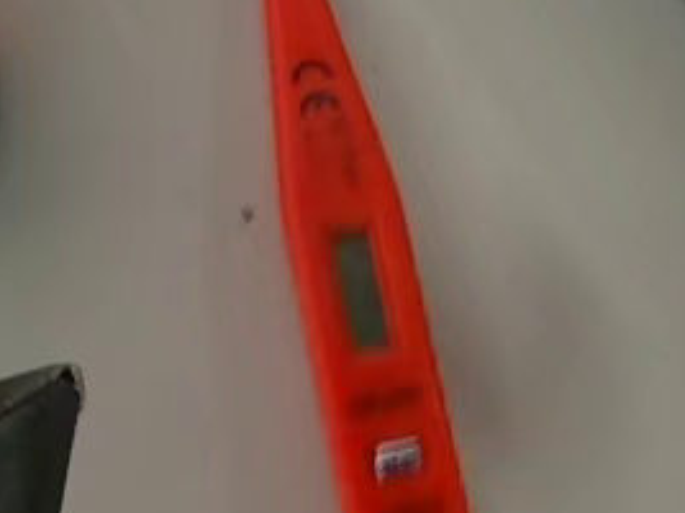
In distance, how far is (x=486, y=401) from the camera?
0.15 m

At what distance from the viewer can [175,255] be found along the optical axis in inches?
5.96

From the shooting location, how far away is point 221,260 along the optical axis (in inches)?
5.97

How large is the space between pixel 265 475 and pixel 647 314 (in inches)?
2.48

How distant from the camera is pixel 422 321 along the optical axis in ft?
0.46

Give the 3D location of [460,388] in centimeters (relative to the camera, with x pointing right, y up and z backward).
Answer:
(1.8, -2.0, -15.2)

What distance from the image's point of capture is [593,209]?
0.516ft

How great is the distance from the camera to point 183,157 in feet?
0.51

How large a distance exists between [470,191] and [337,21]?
3.3 centimetres

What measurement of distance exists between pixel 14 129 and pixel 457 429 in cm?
8.0

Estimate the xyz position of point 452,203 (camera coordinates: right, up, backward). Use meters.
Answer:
(0.017, 0.008, -0.156)

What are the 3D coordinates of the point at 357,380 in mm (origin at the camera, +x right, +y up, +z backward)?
(2, -17, -139)

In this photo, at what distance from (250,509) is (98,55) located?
0.07 metres

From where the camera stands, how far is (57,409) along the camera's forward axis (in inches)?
3.77

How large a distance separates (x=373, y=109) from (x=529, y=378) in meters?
0.05

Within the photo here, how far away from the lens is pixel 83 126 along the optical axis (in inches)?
6.05

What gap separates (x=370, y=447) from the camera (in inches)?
5.38
